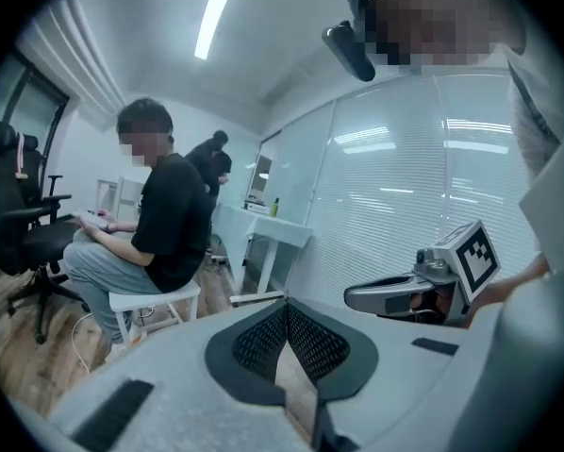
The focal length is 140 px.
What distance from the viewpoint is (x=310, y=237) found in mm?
1327

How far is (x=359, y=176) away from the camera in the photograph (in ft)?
3.340

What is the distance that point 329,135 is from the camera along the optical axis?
132.9 cm

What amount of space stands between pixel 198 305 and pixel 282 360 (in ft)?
2.446

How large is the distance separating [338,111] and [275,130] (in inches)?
55.43

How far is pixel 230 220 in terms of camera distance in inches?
50.26

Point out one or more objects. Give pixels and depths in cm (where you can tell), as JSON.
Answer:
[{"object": "seated person", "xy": [168, 224]}, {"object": "white stool", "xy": [158, 299], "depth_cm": 41.2}]

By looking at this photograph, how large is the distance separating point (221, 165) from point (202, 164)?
54.1cm

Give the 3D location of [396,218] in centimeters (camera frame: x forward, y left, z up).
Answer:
(76.9, -72.7, 5.1)

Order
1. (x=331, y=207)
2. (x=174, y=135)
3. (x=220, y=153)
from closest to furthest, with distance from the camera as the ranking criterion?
(x=331, y=207) → (x=220, y=153) → (x=174, y=135)

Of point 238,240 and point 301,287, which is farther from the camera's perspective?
point 301,287

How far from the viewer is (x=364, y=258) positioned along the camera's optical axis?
90.3cm

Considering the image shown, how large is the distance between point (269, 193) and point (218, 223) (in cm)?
87.5

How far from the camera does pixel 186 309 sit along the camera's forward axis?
858mm

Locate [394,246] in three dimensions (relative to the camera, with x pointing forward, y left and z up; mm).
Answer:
(754, -703, -127)

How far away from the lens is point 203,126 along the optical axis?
229.5cm

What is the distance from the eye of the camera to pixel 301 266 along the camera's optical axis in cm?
135.2

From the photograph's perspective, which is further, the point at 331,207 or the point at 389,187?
the point at 331,207
